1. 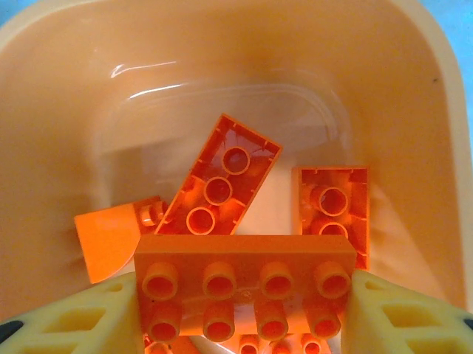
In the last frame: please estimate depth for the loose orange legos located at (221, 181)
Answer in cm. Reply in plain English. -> 13.0 cm or so.
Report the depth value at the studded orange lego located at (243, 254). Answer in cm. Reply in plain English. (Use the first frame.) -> That's 8.0 cm.
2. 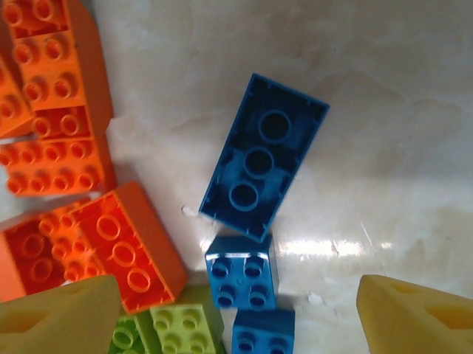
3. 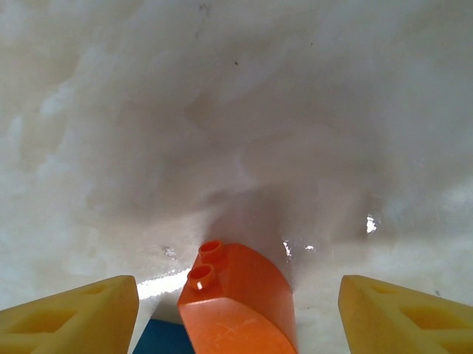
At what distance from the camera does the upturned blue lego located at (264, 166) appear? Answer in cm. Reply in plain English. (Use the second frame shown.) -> Roughly 12.1 cm.
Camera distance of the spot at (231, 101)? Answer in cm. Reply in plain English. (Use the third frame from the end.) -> I'd estimate 15.0 cm.
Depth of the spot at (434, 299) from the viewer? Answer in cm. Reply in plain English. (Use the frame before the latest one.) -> Its depth is about 7.2 cm.
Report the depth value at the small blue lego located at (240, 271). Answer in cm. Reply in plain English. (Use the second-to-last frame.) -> It's roughly 13.8 cm from the lens.
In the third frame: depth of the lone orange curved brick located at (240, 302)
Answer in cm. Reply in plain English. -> It's roughly 8.4 cm from the lens.
